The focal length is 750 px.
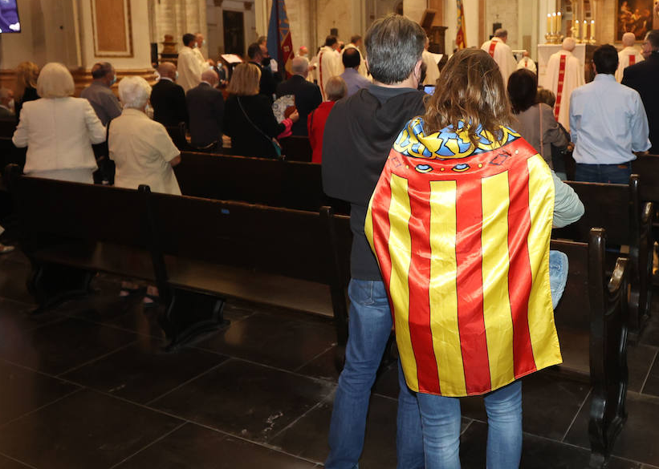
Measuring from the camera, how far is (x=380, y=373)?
386 centimetres

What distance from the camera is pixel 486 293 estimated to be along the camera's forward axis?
2.00 m

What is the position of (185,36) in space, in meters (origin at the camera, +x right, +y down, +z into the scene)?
(-2.01, -2.79, 10.71)

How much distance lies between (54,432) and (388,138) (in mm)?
2118

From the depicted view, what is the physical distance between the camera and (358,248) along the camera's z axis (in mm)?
2417

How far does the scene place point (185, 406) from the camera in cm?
362

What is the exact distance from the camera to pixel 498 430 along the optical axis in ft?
7.24

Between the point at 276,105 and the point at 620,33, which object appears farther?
the point at 620,33

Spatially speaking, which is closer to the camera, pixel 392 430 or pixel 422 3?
pixel 392 430

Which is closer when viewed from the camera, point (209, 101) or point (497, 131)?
point (497, 131)

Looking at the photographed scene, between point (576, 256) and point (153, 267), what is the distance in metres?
2.55

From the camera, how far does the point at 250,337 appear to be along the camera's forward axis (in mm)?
4472

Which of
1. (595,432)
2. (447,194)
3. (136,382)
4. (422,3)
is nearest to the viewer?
(447,194)

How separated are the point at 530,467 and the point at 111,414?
1911mm

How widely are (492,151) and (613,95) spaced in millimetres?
3191

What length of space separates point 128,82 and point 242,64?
1.18 metres

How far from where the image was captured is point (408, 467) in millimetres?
2582

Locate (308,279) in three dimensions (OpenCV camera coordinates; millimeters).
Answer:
(-99, 225, 3765)

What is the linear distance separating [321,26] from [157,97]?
62.2 feet

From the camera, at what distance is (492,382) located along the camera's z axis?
205 cm

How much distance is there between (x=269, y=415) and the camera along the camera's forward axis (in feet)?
11.4

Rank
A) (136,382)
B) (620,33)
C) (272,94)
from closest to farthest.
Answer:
(136,382), (272,94), (620,33)

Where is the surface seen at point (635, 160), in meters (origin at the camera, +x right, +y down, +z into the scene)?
(2.20, -0.53, 5.19)
